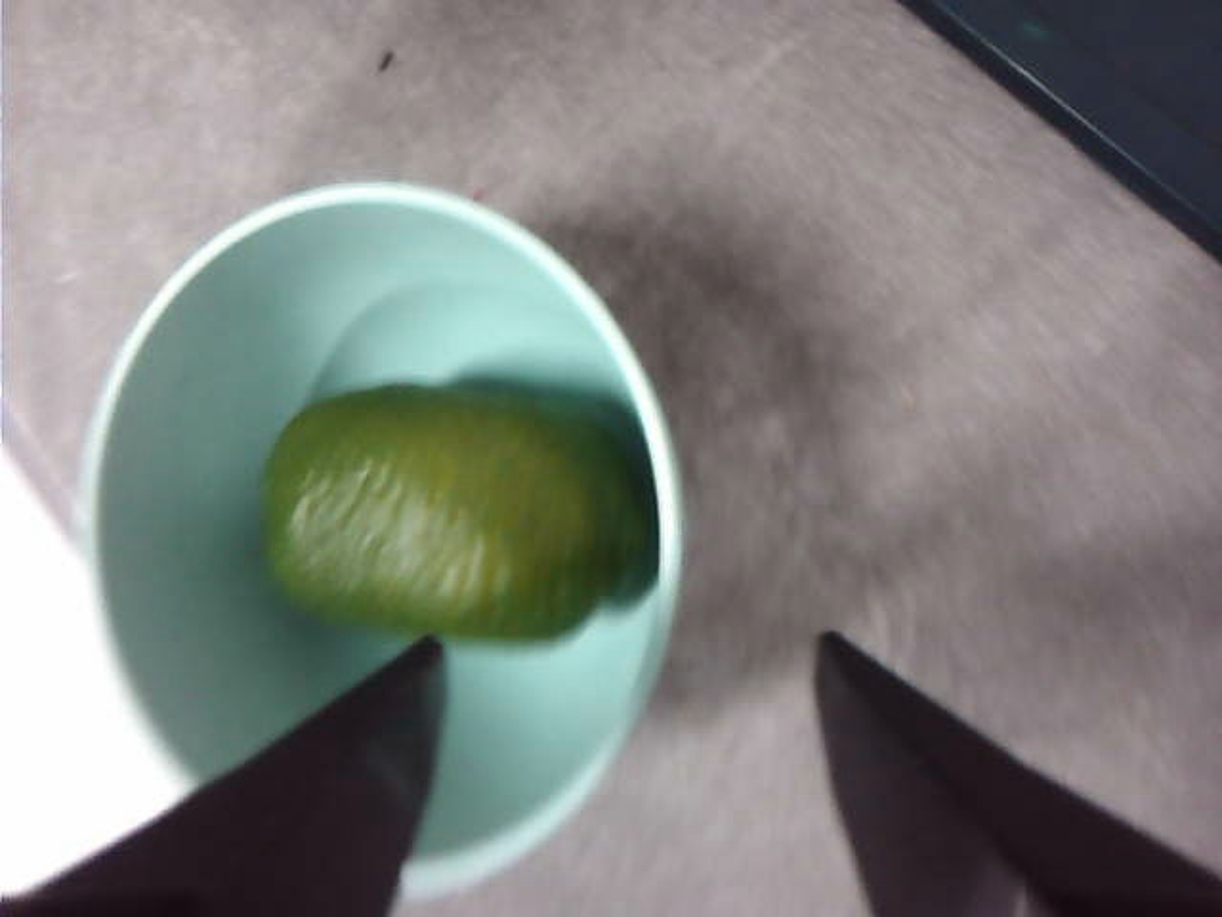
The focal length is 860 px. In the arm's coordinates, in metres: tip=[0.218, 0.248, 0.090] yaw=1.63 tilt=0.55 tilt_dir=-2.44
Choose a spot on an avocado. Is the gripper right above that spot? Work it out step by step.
Avocado: at (447, 514)
Spot straight below the gripper: (667, 645)
Error right in the image ≈ -0.040 m
Error up in the image ≈ 0.020 m
Image right, in the arm's axes = (cos(yaw), sin(yaw)) = (cos(1.63), sin(1.63)) = (-0.059, 0.998)
Image up, in the arm's axes = (-sin(yaw), cos(yaw)) = (-0.998, -0.059)
Move = error right · image right + error up · image up = -0.040 · (-0.059, 0.998) + 0.020 · (-0.998, -0.059) = (-0.018, -0.041) m
New position = tip + move = (0.218, 0.248) + (-0.018, -0.041) = (0.200, 0.207) m
Distance to move = √((-0.018)² + (-0.041)²) = 0.045 m
Lined up (within 0.02 m)? 0.045 ≥ 0.02, so no
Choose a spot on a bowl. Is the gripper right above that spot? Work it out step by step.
Bowl: at (230, 304)
Spot straight below the gripper: (667, 645)
Error right in the image ≈ -0.089 m
Error up in the image ≈ 0.061 m
Image right, in the arm's axes = (cos(yaw), sin(yaw)) = (cos(1.63), sin(1.63)) = (-0.059, 0.998)
Image up, in the arm's axes = (-sin(yaw), cos(yaw)) = (-0.998, -0.059)
Move = error right · image right + error up · image up = -0.089 · (-0.059, 0.998) + 0.061 · (-0.998, -0.059) = (-0.056, -0.092) m
New position = tip + move = (0.218, 0.248) + (-0.056, -0.092) = (0.162, 0.156) m
Distance to move = √((-0.056)² + (-0.092)²) = 0.108 m
Lined up (within 0.02 m)? 0.108 ≥ 0.02, so no
